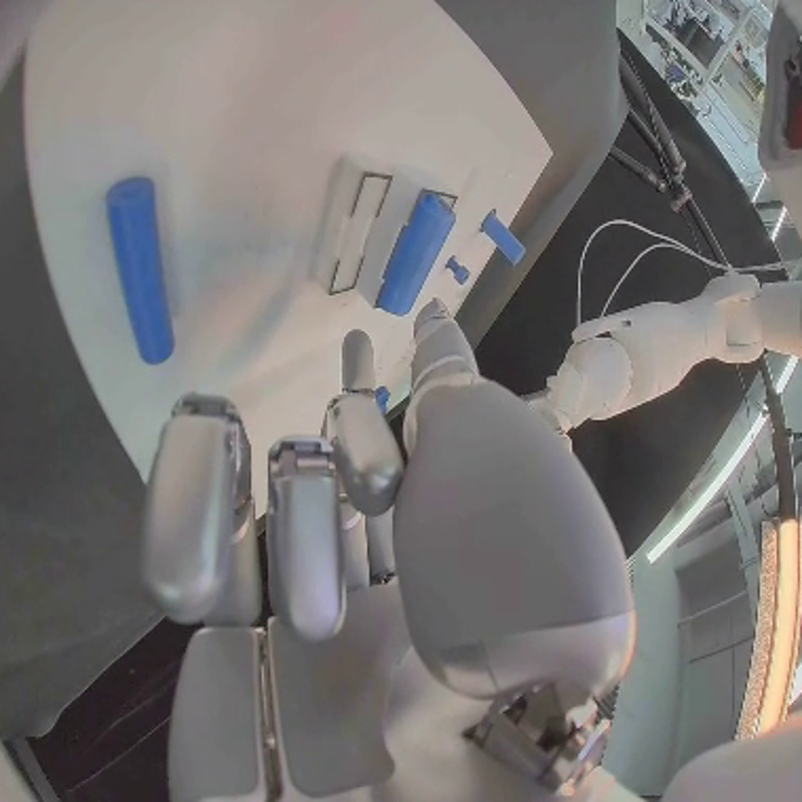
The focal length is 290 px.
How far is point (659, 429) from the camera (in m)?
0.715
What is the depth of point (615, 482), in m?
0.848
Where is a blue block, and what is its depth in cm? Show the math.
Pixel: (416, 252)
Edges: (394, 243), (434, 263)
Span in the image = sqrt((434 - 394)**2 + (263 - 243)**2) = 45 px
Real span ~ 2.5 cm
Depth = focal length * real span / span in the image = 290 * 2.5 / 45 = 16.1 cm
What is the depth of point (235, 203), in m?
0.081
